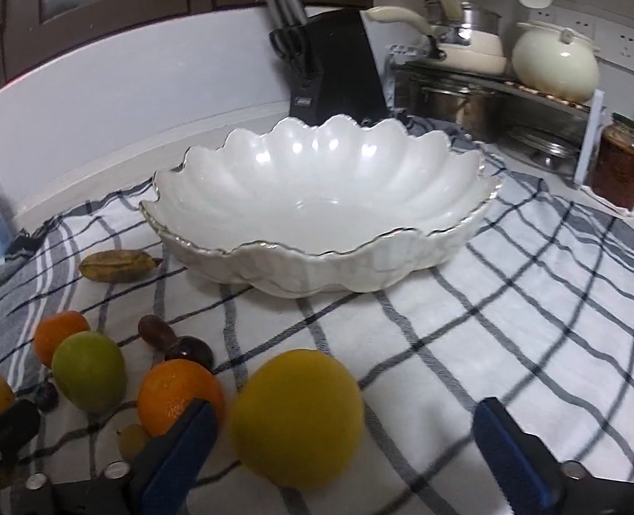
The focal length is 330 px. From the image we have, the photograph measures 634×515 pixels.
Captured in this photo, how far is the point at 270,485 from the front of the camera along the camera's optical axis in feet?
0.406

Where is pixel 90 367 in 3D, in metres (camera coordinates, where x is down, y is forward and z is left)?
(0.053, 0.141, 0.124)

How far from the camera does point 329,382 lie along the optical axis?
120mm

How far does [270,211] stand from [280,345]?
0.167 m

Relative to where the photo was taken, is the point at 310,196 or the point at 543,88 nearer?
the point at 310,196

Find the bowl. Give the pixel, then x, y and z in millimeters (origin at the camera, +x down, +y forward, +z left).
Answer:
(324, 206), at (-52, 329, -7)

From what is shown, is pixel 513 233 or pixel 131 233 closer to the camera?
pixel 513 233

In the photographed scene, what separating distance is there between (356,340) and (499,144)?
550 mm

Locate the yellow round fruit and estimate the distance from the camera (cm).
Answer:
(298, 417), 10.8 cm

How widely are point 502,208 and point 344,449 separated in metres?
0.312

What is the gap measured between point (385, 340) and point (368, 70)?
0.468m

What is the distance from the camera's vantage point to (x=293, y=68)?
0.470 meters

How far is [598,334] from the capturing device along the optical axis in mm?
175

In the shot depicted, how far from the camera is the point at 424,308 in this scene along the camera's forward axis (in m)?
0.210

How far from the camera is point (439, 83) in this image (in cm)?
50.2

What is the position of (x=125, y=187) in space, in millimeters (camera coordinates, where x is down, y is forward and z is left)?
(-118, 446, 296)

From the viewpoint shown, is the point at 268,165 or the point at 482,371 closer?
the point at 482,371

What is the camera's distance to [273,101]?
0.552 m

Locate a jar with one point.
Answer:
(627, 160)

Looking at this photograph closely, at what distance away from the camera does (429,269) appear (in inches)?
9.54
